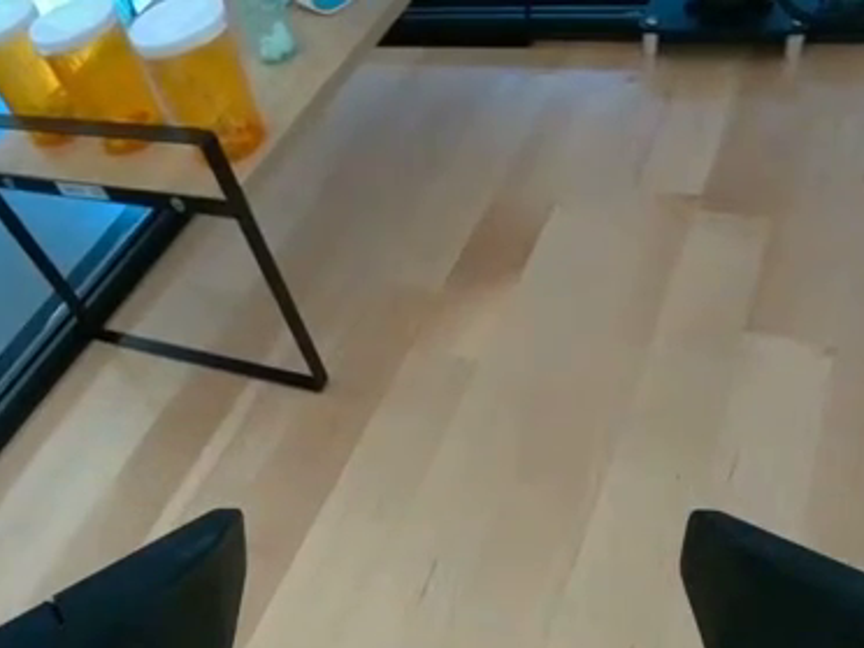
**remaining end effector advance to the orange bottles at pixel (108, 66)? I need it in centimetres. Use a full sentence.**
Measured along the approach axis, the fingertips are short of the orange bottles at pixel (108, 66) by 31.6 cm.

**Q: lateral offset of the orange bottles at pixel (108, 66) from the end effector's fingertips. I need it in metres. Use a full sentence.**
The lateral move that lines the hand up with the orange bottles at pixel (108, 66) is 0.154 m to the left.

